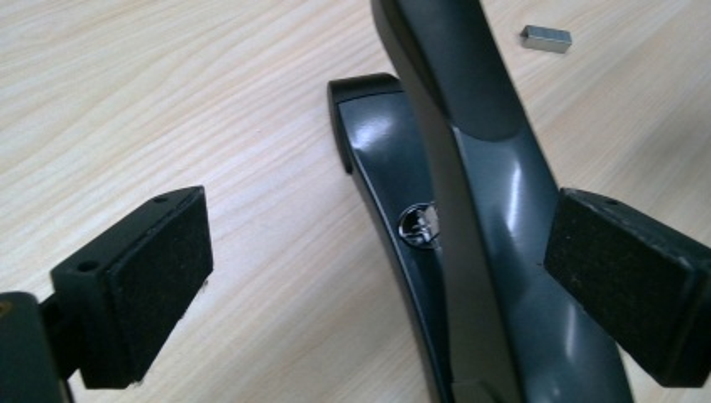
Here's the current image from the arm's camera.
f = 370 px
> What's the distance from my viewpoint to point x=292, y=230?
18.9 cm from the camera.
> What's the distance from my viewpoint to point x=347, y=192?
20.2 cm from the camera.
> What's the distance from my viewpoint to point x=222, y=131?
20.6 cm from the camera.
